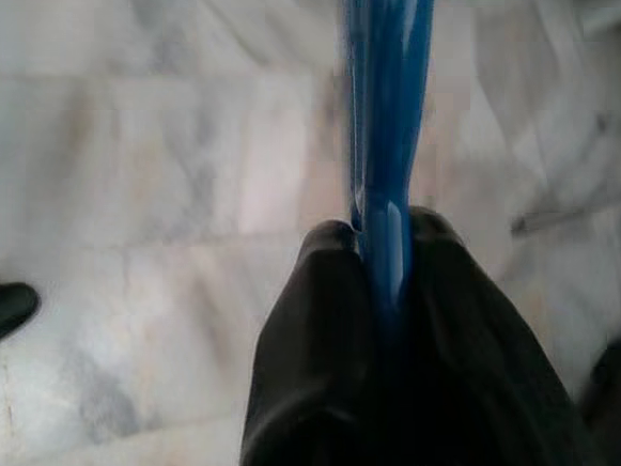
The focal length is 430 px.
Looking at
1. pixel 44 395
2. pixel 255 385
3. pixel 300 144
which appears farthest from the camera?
pixel 300 144

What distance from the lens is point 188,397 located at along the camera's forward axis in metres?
0.74

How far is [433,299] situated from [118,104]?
74.3cm

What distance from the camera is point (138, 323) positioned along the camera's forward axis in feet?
2.32

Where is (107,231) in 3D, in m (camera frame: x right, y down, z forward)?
(-0.328, -0.003, 0.687)

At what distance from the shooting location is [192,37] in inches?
29.21

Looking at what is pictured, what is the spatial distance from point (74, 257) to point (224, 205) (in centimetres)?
25.4

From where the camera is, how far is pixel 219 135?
760 millimetres

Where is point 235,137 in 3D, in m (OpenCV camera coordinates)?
(-0.135, -0.172, 0.772)

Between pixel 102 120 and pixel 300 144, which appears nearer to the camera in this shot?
pixel 102 120

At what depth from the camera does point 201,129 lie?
74.6 centimetres

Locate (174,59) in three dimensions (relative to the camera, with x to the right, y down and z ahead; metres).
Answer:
(-0.233, -0.297, 0.727)

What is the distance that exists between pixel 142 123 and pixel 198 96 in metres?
0.11

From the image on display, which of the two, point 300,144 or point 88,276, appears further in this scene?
point 300,144

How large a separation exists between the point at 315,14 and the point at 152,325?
25.77 inches

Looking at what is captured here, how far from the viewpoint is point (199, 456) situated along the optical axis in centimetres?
75.2

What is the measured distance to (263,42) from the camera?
0.80 m

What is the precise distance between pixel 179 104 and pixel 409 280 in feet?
2.43

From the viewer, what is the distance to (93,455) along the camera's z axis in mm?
681

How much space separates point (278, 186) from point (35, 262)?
414 mm

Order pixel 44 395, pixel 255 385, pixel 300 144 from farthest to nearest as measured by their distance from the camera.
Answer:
pixel 300 144, pixel 44 395, pixel 255 385

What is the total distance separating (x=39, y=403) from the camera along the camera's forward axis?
651mm

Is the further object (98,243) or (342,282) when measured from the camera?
(98,243)
